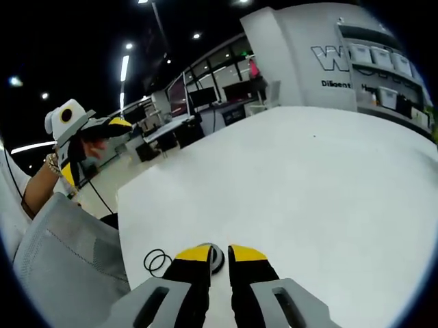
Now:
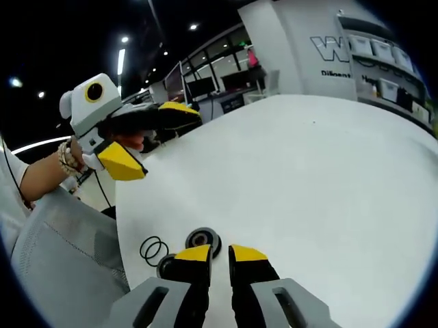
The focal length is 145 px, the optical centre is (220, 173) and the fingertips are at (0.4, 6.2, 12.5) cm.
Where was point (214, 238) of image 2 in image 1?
[218, 253]
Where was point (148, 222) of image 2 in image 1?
[150, 232]
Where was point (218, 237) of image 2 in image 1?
[221, 252]
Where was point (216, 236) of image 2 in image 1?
[220, 252]
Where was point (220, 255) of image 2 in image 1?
[223, 269]
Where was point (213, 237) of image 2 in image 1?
[216, 253]
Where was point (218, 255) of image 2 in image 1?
[221, 269]
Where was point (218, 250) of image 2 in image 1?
[221, 265]
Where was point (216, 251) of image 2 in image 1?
[219, 266]
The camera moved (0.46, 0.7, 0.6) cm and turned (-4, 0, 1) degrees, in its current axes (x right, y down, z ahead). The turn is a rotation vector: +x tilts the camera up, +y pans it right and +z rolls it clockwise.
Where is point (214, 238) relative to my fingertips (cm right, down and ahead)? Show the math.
Same point in image 1: (218, 253)
Lens distortion: too large to triangulate
Estimated depth ≈ 15.4 cm
Right of the camera ≈ -0.7 cm
Down from the camera ≈ 7.4 cm
From the fingertips = (right, down, depth) - fingertips = (-0.7, 7.4, 15.4) - (0.4, 6.2, 12.5) = (-1.1, 1.2, 2.9) cm
Between the fingers? no
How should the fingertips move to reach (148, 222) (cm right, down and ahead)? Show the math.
Same point in image 1: (150, 232)
Lens distortion: too large to triangulate
Estimated depth ≈ 23.2 cm
Right of the camera ≈ -13.3 cm
Down from the camera ≈ 9.0 cm
From the fingertips = (right, down, depth) - fingertips = (-13.3, 9.0, 23.2) - (0.4, 6.2, 12.5) = (-13.7, 2.8, 10.7) cm
Between the fingers? no
